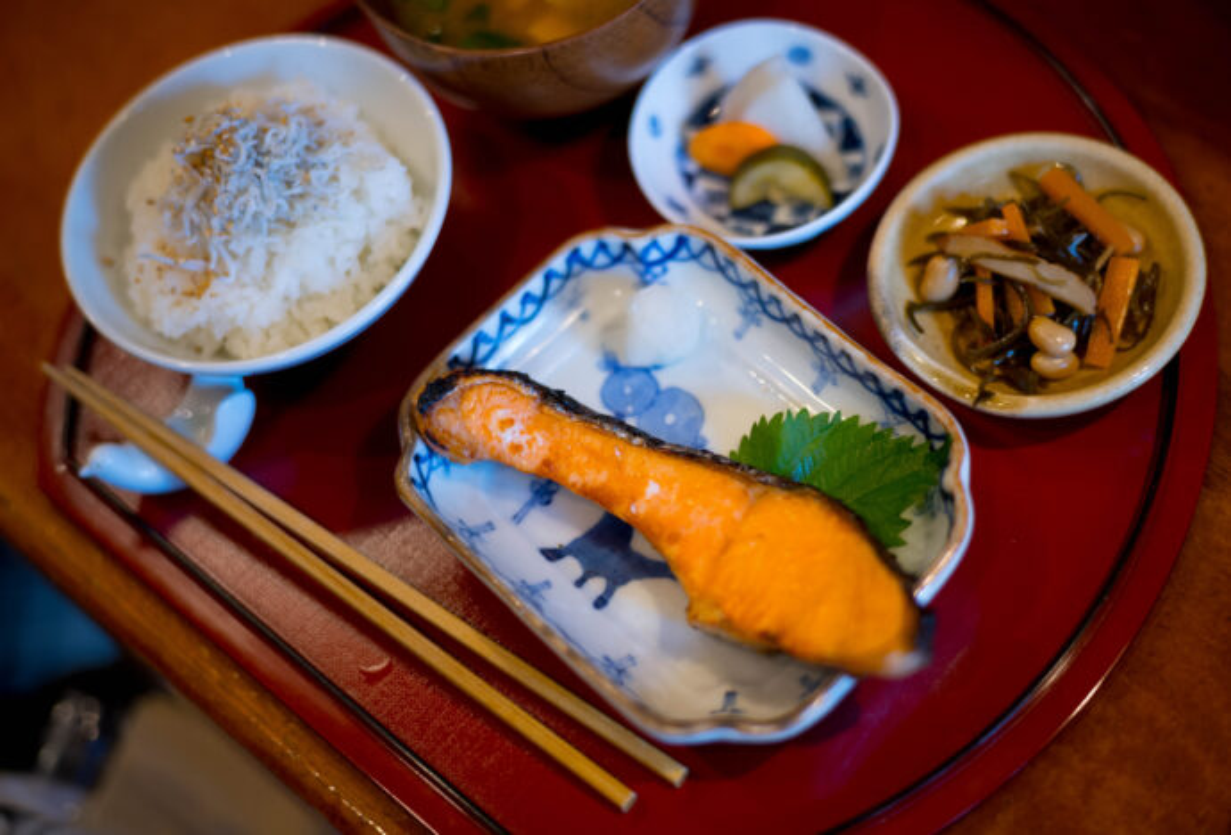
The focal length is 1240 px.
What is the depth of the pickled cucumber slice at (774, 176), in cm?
42.5
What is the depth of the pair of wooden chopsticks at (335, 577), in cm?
38.6
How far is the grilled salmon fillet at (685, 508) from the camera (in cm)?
34.6
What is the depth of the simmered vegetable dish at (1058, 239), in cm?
38.4
